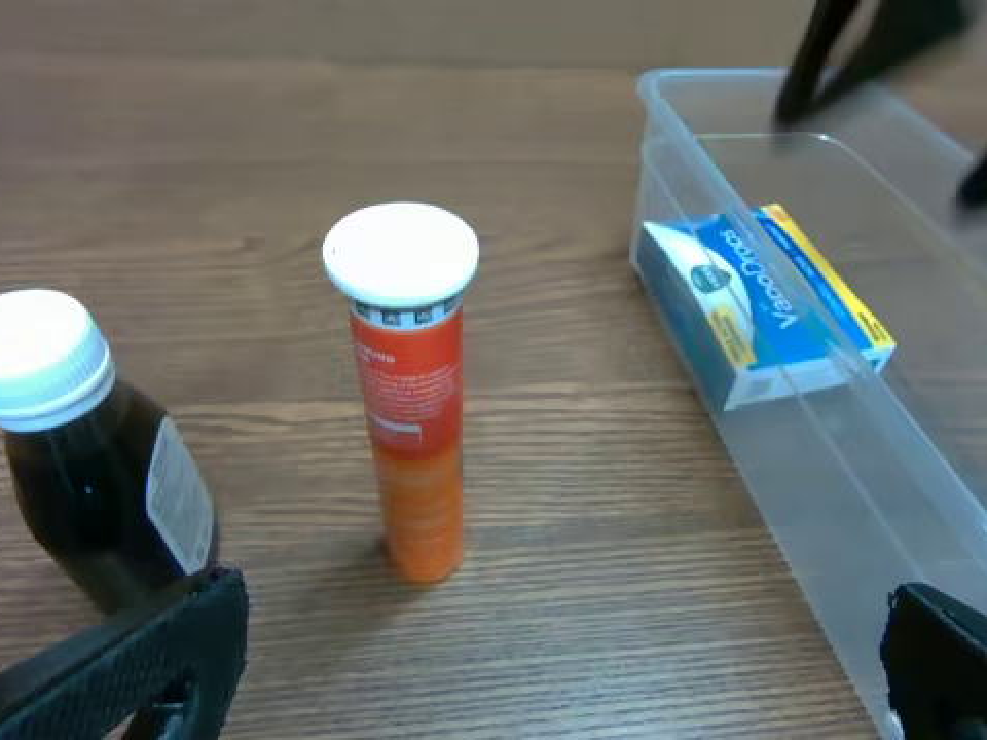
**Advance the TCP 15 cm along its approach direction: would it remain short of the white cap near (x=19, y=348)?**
no

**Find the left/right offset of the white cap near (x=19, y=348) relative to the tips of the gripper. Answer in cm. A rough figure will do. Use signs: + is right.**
-12

